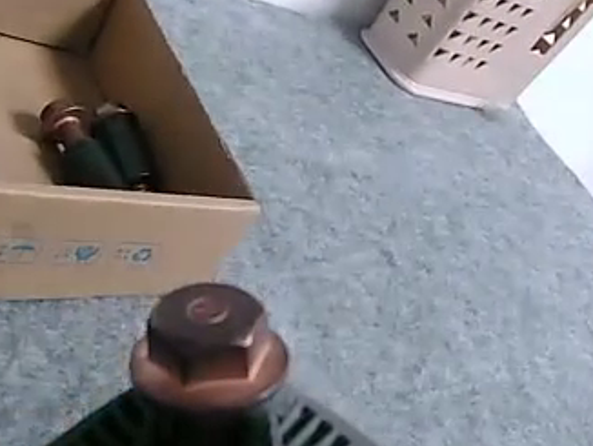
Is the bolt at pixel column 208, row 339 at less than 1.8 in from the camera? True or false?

false

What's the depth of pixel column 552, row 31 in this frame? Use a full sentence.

In this image, the depth of pixel column 552, row 31 is roughly 22.8 in.

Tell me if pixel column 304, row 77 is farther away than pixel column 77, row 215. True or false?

true

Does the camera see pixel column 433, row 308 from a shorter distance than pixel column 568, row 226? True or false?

true

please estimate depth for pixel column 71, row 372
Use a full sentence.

The camera's distance to pixel column 71, row 372 comes out to 9.9 in.

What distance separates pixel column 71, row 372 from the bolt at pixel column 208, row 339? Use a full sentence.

Between pixel column 71, row 372 and the bolt at pixel column 208, row 339, the distance is 6.0 in.

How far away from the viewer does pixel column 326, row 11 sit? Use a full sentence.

The z-distance from the camera to pixel column 326, row 11 is 22.6 in.

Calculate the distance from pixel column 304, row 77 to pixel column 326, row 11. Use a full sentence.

The direct distance between pixel column 304, row 77 and pixel column 326, row 11 works out to 2.9 in.

